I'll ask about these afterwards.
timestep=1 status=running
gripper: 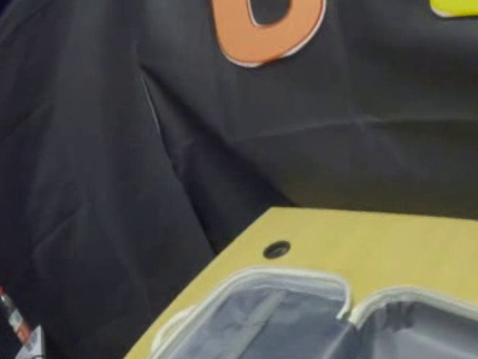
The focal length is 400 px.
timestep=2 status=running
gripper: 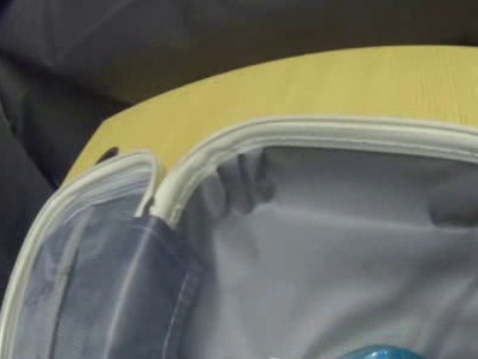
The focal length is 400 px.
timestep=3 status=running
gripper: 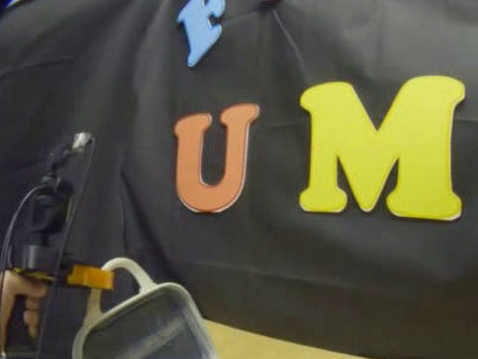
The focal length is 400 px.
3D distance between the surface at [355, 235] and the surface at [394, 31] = 49.9 cm
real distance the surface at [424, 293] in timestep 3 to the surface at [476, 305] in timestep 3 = 11.1 cm
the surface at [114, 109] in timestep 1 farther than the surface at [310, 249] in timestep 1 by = 22.1 cm
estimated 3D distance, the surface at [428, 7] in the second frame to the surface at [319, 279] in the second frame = 45.0 cm
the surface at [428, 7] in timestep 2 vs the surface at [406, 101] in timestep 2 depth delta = 8.4 cm
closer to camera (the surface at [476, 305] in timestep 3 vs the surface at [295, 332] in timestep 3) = the surface at [476, 305] in timestep 3
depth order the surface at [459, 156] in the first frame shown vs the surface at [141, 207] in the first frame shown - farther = the surface at [141, 207] in the first frame shown
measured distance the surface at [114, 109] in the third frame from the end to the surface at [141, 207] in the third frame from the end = 27.5 cm
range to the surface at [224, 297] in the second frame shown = 24.2 cm
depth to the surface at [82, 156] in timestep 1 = 85.4 cm
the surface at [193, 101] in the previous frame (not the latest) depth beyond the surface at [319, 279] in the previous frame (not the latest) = 34.2 cm
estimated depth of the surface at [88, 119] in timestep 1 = 85.2 cm
